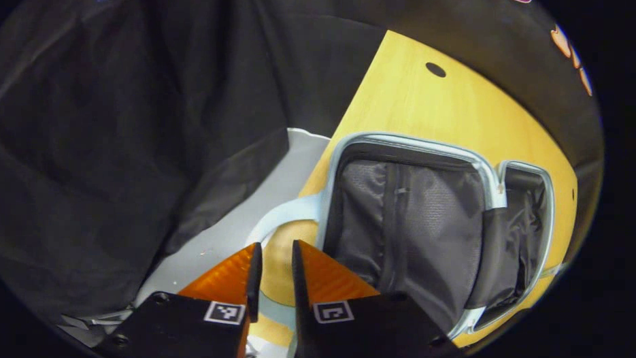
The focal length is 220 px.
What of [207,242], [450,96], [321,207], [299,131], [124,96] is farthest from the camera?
[299,131]

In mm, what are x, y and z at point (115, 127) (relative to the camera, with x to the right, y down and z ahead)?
(-355, -96, 252)

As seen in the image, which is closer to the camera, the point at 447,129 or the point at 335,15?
the point at 447,129

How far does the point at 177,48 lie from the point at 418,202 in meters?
0.49

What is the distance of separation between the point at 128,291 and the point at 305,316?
107.4 cm

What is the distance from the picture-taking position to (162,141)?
388 millimetres

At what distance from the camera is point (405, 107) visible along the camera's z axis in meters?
0.33

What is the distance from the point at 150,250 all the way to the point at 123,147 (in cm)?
53.2

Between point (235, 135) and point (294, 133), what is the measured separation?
0.42 meters

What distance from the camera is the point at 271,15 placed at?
0.43 meters

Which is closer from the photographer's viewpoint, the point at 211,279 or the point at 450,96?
the point at 211,279

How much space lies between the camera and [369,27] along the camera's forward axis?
0.46 m

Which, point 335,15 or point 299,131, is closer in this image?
point 335,15

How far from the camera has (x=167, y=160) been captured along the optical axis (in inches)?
17.25

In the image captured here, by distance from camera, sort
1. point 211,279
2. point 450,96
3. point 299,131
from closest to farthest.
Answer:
point 211,279 → point 450,96 → point 299,131

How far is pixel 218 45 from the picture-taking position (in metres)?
0.37

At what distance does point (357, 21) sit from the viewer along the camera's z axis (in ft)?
1.47

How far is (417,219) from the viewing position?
22.0 centimetres

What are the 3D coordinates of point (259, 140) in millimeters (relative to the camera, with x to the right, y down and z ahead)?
(-208, -156, 749)

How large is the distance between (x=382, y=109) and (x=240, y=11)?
0.43 meters

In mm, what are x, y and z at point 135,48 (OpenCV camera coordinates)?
(-288, -240, 196)

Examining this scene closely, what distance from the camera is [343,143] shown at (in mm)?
203

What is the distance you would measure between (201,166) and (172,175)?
0.354ft
